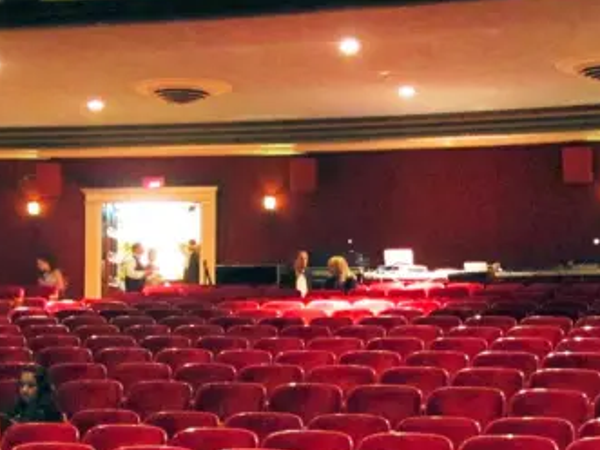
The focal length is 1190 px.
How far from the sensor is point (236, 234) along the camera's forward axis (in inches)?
666

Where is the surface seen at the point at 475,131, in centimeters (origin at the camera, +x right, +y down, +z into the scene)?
(224, -119, 1529)

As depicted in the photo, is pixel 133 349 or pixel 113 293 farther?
pixel 113 293

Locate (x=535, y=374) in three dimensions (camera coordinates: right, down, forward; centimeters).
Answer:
(131, 83, 662)

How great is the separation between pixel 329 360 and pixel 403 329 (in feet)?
4.66

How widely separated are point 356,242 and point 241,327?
6.99 metres

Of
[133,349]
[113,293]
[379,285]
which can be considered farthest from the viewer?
[113,293]

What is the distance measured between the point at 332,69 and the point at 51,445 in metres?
7.73

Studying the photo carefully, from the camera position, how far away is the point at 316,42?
10.9 m

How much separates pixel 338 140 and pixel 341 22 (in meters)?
5.78

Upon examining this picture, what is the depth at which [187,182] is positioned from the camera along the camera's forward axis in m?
17.1

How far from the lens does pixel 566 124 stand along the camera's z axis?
48.9 feet

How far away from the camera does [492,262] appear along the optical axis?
15.9 meters

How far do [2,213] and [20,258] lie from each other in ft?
2.40

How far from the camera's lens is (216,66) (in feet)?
39.2

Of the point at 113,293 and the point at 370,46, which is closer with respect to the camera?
the point at 370,46

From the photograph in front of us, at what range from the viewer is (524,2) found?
946 cm

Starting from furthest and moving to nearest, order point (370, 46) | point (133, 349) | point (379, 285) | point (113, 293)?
1. point (113, 293)
2. point (379, 285)
3. point (370, 46)
4. point (133, 349)

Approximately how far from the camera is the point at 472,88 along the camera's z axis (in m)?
13.3

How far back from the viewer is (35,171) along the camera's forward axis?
17.4 metres

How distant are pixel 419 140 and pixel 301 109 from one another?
67.3 inches

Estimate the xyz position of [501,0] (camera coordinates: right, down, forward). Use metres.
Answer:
(1.57, -1.74, 9.38)
